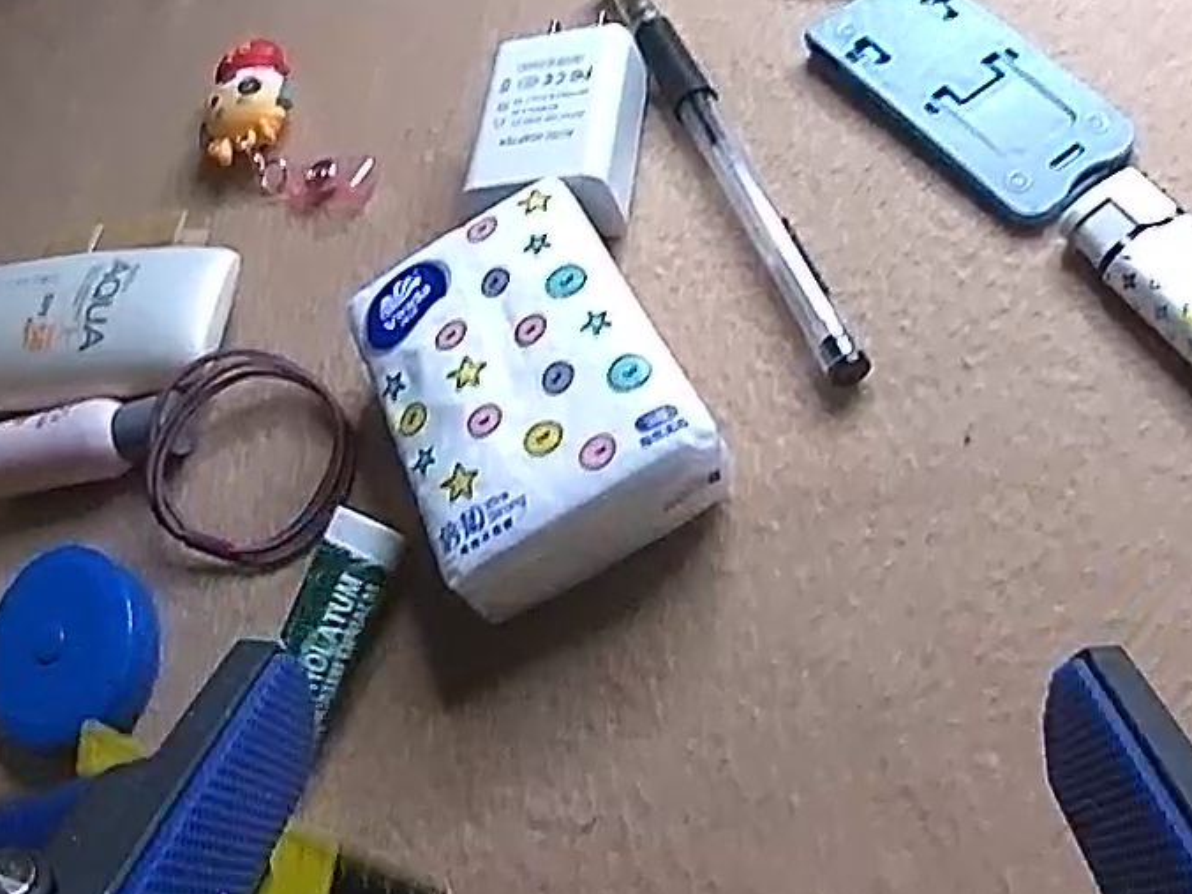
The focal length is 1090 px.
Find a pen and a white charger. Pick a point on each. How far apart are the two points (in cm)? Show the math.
Pen: pixel (663, 50), depth ≈ 26.0 cm
White charger: pixel (565, 97), depth ≈ 24.1 cm
Gap in the image plane ≈ 2.8 cm
Depth gap = 26.0 - 24.1 = 1.9 cm
Distance = √(gap in the image plane² + depth gap²) = √(2.8² + 1.9²) = 3.4 cm
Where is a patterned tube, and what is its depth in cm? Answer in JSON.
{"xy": [1132, 233], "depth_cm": 19.9}
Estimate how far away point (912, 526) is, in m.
0.193
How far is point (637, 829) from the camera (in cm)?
17.7
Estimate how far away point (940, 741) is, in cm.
17.2
